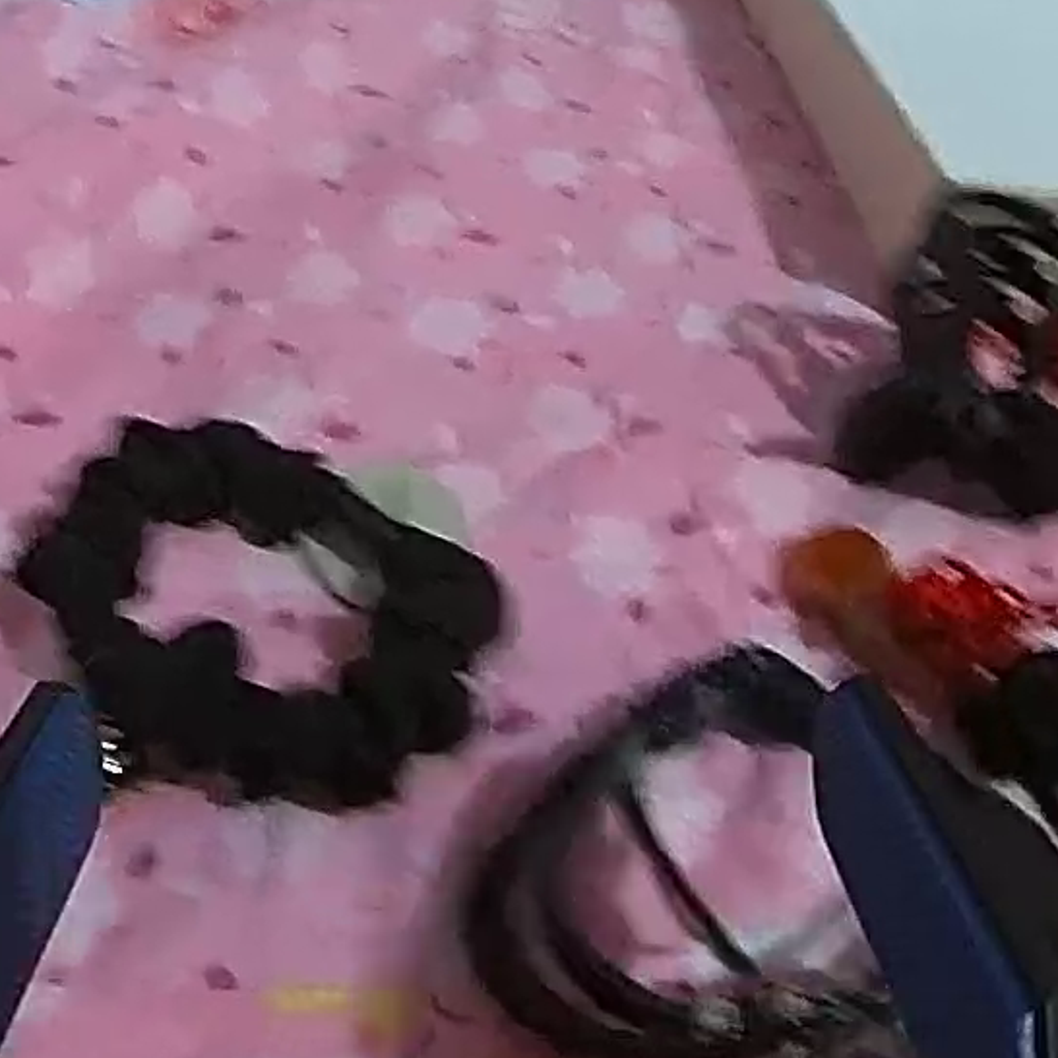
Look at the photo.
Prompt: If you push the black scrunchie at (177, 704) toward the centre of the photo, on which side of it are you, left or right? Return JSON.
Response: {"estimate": "left"}

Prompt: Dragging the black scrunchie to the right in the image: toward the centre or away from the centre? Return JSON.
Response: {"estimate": "toward the centre"}

